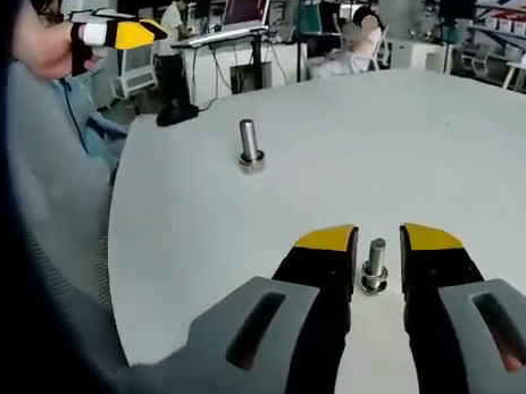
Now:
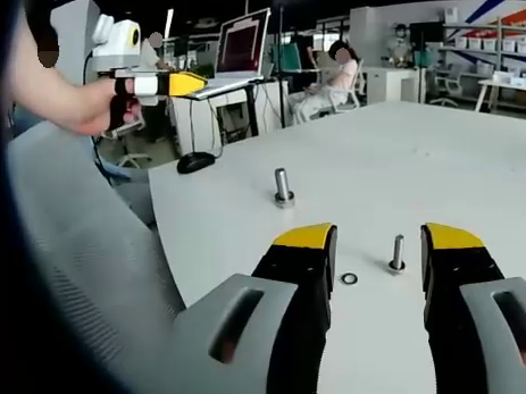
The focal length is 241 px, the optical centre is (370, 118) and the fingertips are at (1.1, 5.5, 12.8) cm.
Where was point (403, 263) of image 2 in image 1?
[385, 269]
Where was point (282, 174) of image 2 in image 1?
[248, 126]
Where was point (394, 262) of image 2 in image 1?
[371, 269]
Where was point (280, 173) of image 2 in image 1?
[245, 125]
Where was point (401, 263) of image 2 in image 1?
[382, 270]
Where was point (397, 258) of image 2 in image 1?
[374, 265]
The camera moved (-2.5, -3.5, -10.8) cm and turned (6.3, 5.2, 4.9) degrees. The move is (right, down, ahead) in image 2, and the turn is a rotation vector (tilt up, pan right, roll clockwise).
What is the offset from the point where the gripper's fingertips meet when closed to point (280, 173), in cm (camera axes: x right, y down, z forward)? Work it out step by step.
Match in image 1: (245, 125)
Lens distortion: significant, but it mostly cancels in the depth
Corrected for the turn = (245, 125) rotated by (-6.3, -5.2, -4.9) degrees = (216, 165)
Disparity in x = 216 - 280 = -64 px
Pixels from centre = 216 - 370 = -154 px
Depth = (focal length * move right - pixels from centre * move ahead) / disparity = (241 * (-2.5) - (-154) * (-10.8)) / (-64) = (-602.5 - 1663.2) / (-64) = -2265.7 / (-64) = 35.4 cm
Right of the camera: about -14.3 cm
Down from the camera: about 8.6 cm
From the fingertips = (right, down, depth) - fingertips = (-14.3, 8.6, 35.4) - (1.1, 5.5, 12.8) = (-15.4, 3.1, 22.6) cm
Between the fingers? no
